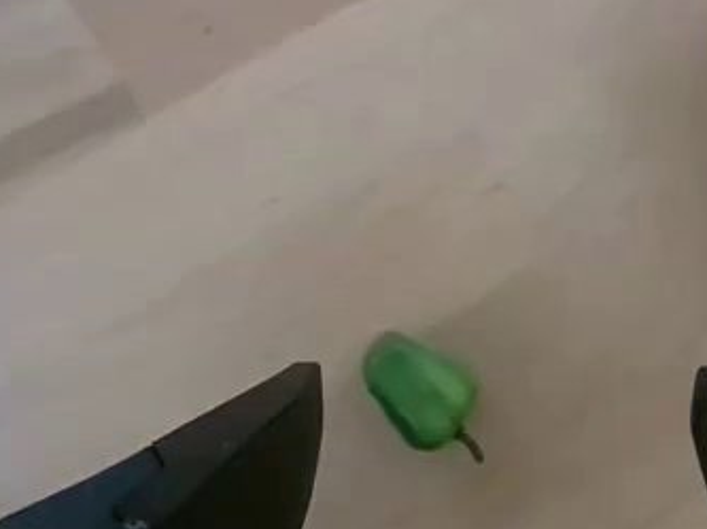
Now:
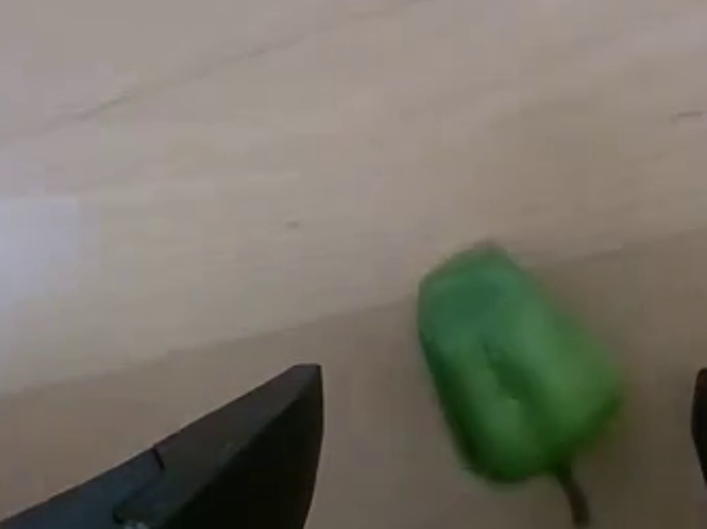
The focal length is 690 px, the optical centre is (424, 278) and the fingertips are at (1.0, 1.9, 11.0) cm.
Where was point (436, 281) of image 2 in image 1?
[370, 359]
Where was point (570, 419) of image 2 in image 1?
[457, 405]
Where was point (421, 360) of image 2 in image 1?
[373, 400]
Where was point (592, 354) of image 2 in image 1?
[459, 368]
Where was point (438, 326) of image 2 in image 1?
[380, 381]
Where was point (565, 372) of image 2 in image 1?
[449, 381]
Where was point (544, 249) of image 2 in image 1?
[419, 321]
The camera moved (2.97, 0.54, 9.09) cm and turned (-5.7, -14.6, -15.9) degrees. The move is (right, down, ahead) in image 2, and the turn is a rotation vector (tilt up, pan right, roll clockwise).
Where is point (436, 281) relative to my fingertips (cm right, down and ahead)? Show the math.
Match in image 1: (370, 359)
Lens distortion: small
Without the rotation = (370, 359) rotated by (5.7, 14.6, 15.9) degrees = (534, 297)
Parallax in x = 534 - 436 = 98 px
Pixels from centre = 534 - 424 = 110 px
Depth = (focal length * move right - pixels from centre * move ahead) / parallax = (690 * 2.97 - 110 * 9.09) / 98 = (2049.3 - 999.9) / 98 = 1049.4 / 98 = 10.7 cm
Right of the camera = (x - centre x) * depth / focal length = (436 - 424) * 10.7 / 690 = 0.2 cm
Down from the camera = (y - centre y) * depth / focal length = (281 - 278) * 10.7 / 690 = 0.0 cm
Offset = (right, down, depth) - fingertips = (0.2, 0.0, 10.7) - (1.0, 1.9, 11.0) = (-0.8, -1.9, -0.3) cm
Would closing now pinch that exact spot? no
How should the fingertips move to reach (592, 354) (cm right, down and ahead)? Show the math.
Match in image 1: (459, 368)
Lens distortion: small, but the parallax is too slight for a reliable depth
Depth: about 11.0 cm
Right of the camera = (x - centre x) * depth / focal length = (592 - 424) * 11.0 / 690 = 2.7 cm
Down from the camera = (y - centre y) * depth / focal length = (354 - 278) * 11.0 / 690 = 1.2 cm
Offset = (right, down, depth) - fingertips = (2.7, 1.2, 11.0) - (1.0, 1.9, 11.0) = (1.7, -0.7, 0.0) cm
Would closing now pinch that exact spot? yes
